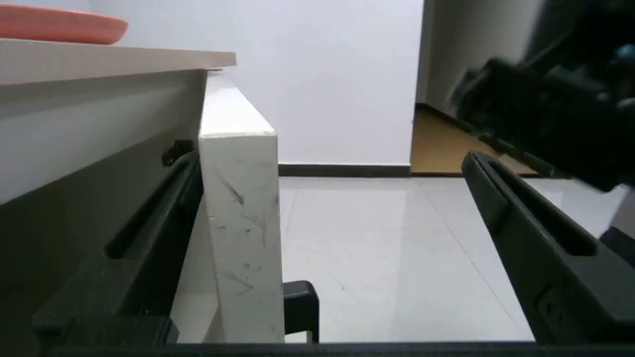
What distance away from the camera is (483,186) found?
0.360ft
